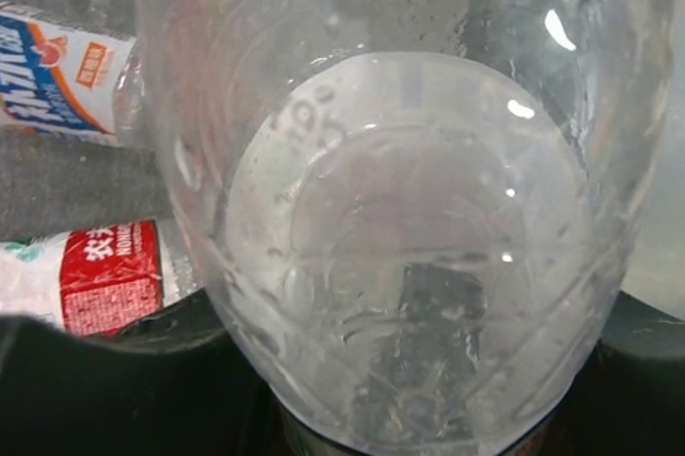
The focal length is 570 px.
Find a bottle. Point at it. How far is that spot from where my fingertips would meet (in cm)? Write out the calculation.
Where the fingertips would meet: at (412, 219), depth ≈ 14.9 cm
Bottle: at (25, 70), depth ≈ 28.6 cm
Forward = object depth - fingertip depth = 28.6 - 14.9 = 13.7 cm
Right of the fingertips ≈ -19.8 cm
Down from the fingertips ≈ -5.7 cm
Straight-line distance = √(forward² + right² + down²) = √(13.7² + (-19.8)² + (-5.7)²) = 24.7 cm
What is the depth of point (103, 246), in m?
0.293
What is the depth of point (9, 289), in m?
0.275
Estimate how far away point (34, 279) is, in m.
0.279
